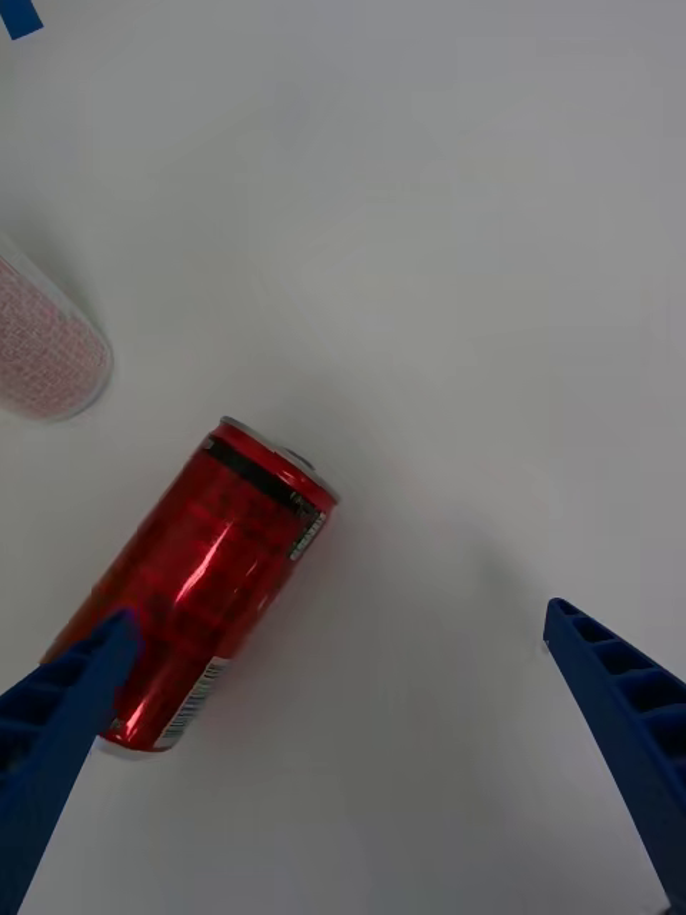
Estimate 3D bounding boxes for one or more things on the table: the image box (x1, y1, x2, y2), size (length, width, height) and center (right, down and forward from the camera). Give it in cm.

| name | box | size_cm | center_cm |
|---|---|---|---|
| red soda can | [43, 417, 337, 752] | [9.8, 4.8, 5.2] | [-4.6, 4.2, 19.4] |

